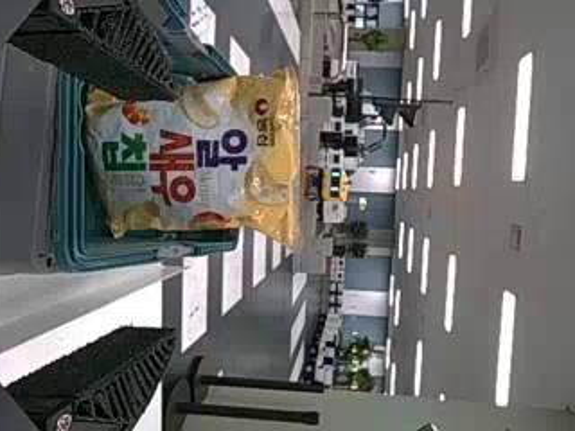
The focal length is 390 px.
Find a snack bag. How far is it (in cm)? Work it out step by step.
Pixel: (194, 157)
Opposite edges: (94, 161), (297, 156)
Size in the image = √((297 − 94)² + (161 − 156)²) = 203 px
Real size ≈ 21.4 cm
Distance = focal length × real size ÷ size in the image = 390 × 21.4 ÷ 203 = 41.1 cm
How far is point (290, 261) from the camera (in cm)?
635.2
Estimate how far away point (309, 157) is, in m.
7.667
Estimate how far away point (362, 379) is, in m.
10.065
